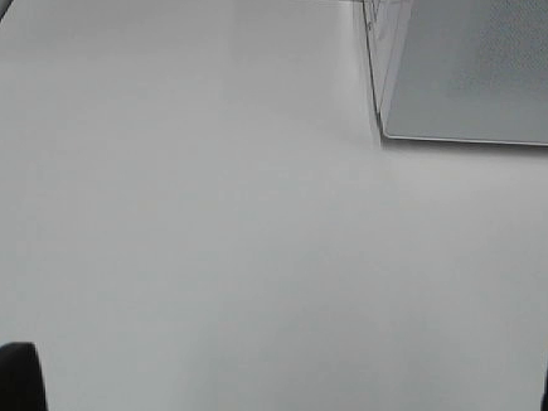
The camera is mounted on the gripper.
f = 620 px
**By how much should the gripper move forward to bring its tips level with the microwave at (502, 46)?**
13 inches

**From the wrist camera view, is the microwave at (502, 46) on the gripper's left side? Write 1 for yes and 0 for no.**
0

